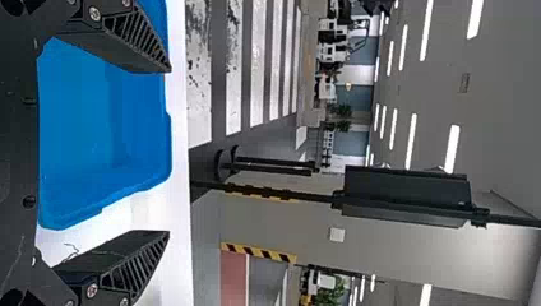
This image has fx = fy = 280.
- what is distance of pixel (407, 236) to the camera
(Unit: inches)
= 93.1
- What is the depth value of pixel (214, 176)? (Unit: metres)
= 2.637
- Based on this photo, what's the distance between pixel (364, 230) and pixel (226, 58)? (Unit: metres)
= 2.032
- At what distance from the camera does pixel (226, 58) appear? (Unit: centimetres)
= 261.7
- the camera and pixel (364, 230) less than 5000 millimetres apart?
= Yes.
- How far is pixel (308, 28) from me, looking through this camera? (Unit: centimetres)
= 668.0
